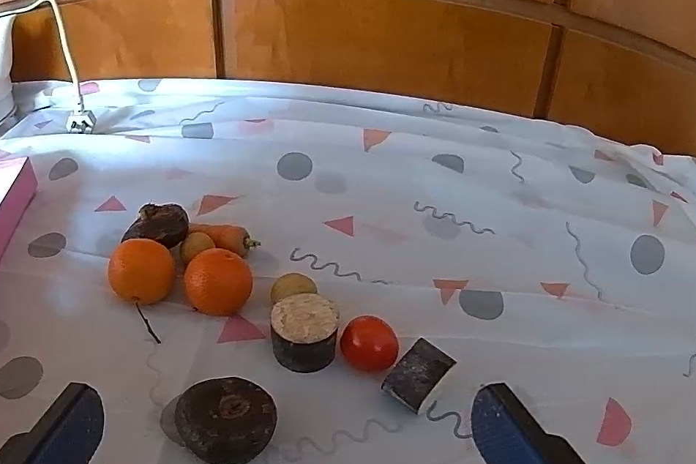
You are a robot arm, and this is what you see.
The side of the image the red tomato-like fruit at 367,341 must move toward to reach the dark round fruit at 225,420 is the left.
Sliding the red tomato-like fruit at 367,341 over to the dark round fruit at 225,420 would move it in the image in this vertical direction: down.
